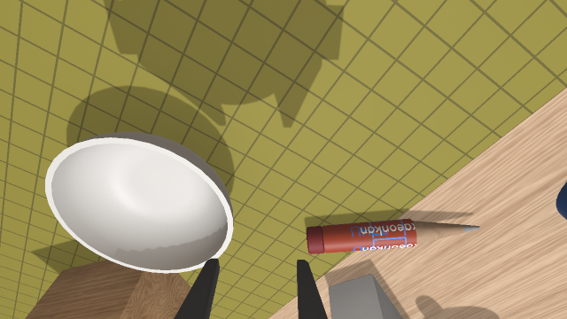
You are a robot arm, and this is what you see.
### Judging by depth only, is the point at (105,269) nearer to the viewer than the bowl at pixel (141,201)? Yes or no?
no

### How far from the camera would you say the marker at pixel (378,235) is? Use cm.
17.8 centimetres

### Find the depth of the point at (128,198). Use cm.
18.3 centimetres

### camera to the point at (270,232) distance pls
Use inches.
8.0 inches

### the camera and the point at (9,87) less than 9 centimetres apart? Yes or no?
no

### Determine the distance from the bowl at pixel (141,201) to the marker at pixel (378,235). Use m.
0.152 metres

